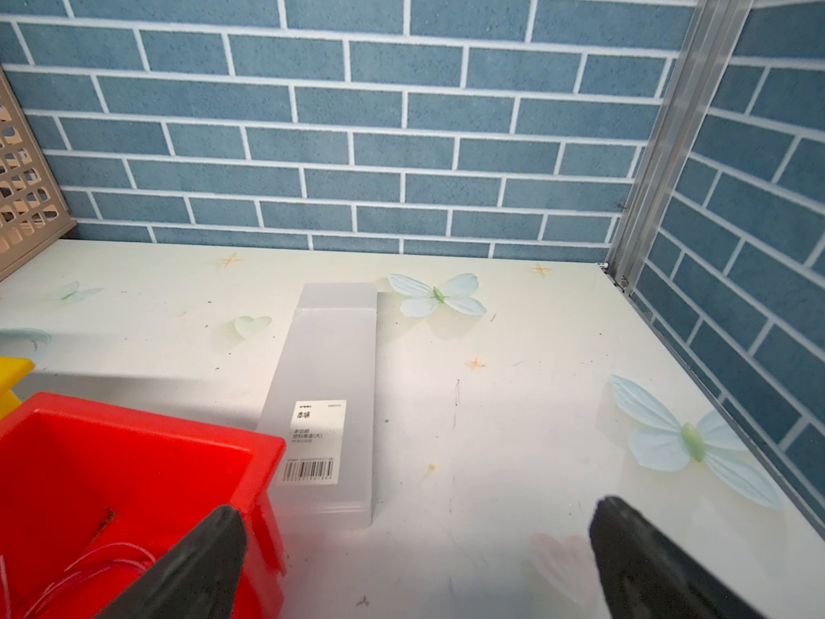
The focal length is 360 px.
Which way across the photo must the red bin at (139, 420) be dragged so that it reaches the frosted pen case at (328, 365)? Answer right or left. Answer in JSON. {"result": "right"}
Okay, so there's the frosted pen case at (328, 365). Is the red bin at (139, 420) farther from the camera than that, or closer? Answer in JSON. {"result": "closer"}
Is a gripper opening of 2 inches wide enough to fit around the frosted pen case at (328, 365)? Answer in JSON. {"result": false}
